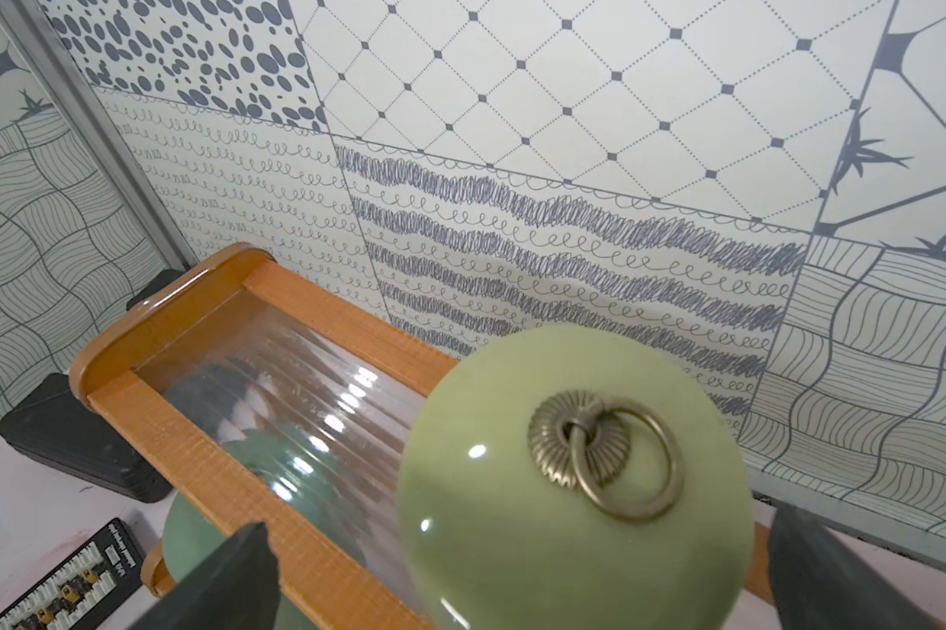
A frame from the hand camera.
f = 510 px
**Question:** Distance between end-effector fingertips and the glossy sage-green canister located at column 579, row 602? Measure in mm. Format: JSON
**Answer:** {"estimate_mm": 13}

